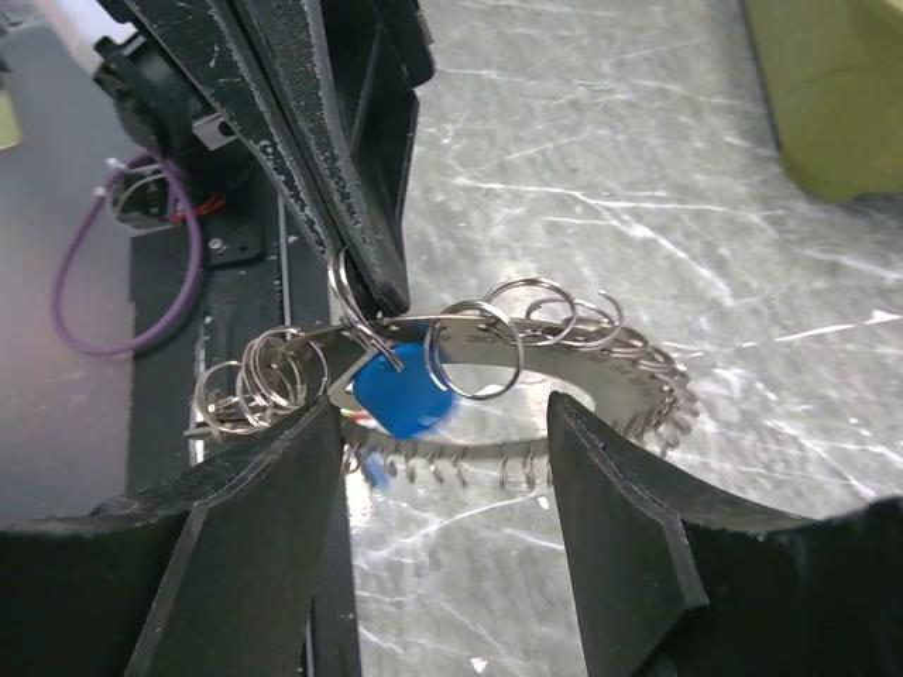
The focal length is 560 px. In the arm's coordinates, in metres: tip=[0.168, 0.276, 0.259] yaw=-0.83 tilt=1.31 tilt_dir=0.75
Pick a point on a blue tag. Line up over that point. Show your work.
Blue tag: pixel (402, 401)
Going straight down, the gripper lands at: (442, 404)
Gap right in the image: about -0.008 m
Gap up in the image: about -0.003 m
Image right, in the arm's axes = (cos(yaw), sin(yaw)) = (cos(-0.83), sin(-0.83)) = (0.675, -0.738)
Image up, in the arm's axes = (-sin(yaw), cos(yaw)) = (0.738, 0.675)
Move = gap right * image right + gap up * image up = -0.008 * (0.675, -0.738) + (-0.003) * (0.738, 0.675) = (-0.008, 0.004) m
Target = tip + move = (0.168, 0.276) + (-0.008, 0.004) = (0.160, 0.280) m
Length of the move = sqrt((-0.008)^2 + 0.004^2) = 0.009 m
Lined up before moving (within 0.02 m)? 0.009 < 0.02, so yes
